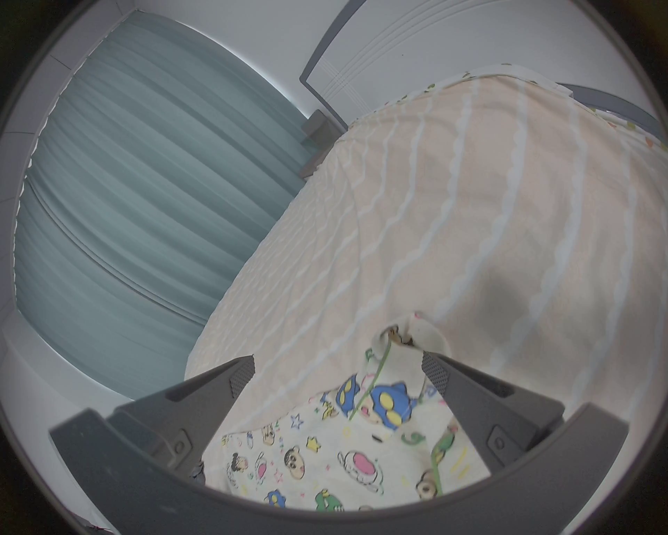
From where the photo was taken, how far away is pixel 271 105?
0.964m

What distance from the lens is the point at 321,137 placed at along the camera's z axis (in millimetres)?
1040

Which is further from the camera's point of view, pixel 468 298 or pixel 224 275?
pixel 224 275

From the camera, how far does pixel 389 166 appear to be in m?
0.300

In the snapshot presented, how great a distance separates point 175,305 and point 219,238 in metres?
0.637

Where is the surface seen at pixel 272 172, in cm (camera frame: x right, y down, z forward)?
(-43.3, -67.3, 115.3)

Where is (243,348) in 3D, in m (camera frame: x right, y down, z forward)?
(-0.259, 0.232, 0.458)

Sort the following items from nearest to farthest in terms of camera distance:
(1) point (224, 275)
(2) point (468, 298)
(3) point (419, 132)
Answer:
(2) point (468, 298) → (3) point (419, 132) → (1) point (224, 275)

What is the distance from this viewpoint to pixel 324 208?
20.53 inches

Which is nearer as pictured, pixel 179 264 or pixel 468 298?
pixel 468 298

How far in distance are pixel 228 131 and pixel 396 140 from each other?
122.5cm

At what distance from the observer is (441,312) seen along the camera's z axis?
167 mm

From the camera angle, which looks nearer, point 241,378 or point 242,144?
point 241,378

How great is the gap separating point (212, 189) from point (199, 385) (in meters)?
1.327

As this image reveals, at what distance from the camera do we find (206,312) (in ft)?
4.049

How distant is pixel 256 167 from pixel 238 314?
0.979 meters

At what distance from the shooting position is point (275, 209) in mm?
1242

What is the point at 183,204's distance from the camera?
0.934 meters

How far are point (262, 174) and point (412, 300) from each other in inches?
50.25

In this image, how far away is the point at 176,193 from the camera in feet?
2.895

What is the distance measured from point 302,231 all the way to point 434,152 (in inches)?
17.55

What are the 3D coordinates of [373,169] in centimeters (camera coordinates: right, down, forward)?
(8.3, -20.2, 34.0)

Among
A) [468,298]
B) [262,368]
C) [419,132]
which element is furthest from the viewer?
[262,368]
